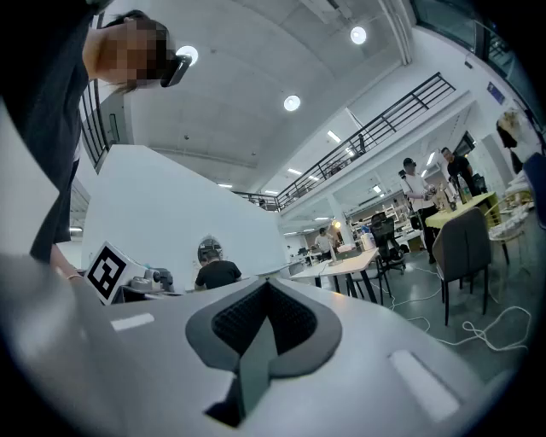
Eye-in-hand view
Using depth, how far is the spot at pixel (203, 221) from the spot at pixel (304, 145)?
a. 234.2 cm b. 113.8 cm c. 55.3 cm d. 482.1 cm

d.

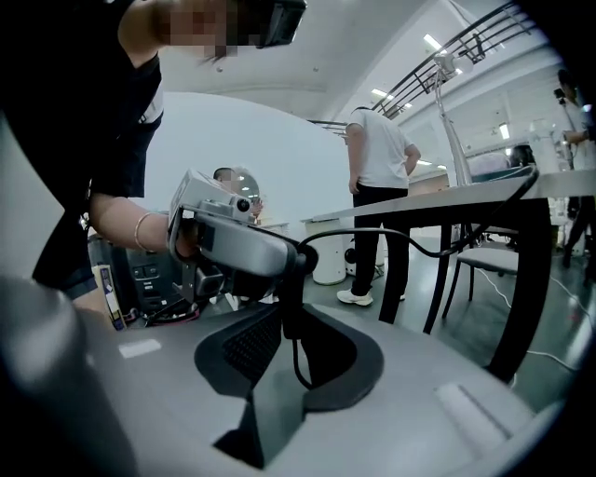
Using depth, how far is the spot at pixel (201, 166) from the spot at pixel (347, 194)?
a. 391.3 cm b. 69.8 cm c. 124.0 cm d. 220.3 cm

d.

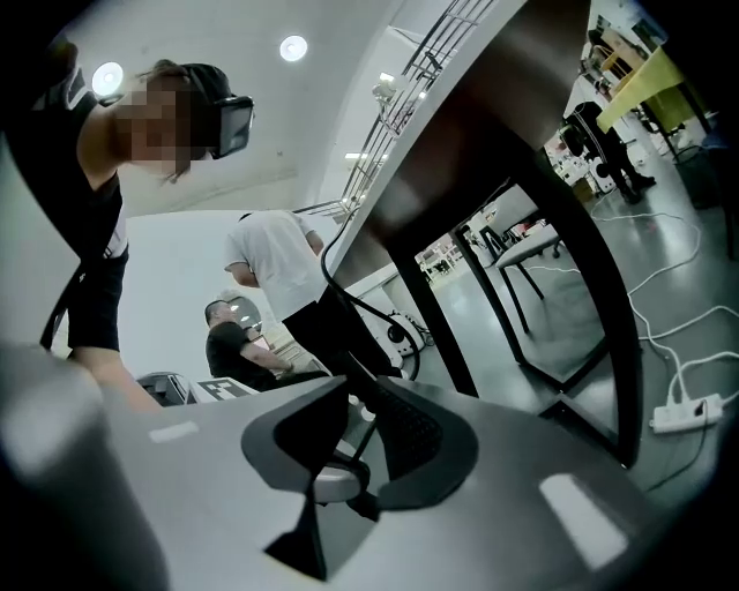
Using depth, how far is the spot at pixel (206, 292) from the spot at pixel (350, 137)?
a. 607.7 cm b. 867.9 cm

a.

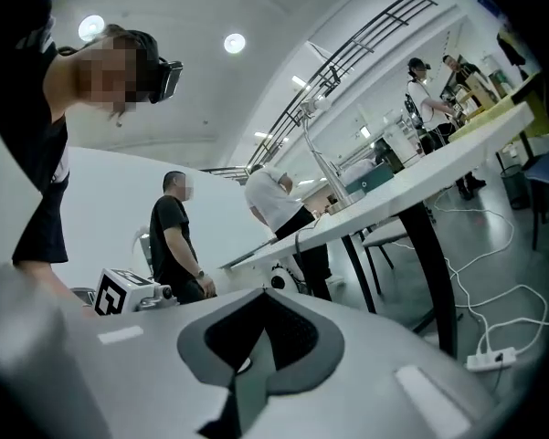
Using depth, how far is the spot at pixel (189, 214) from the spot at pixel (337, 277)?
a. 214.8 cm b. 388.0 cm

a.

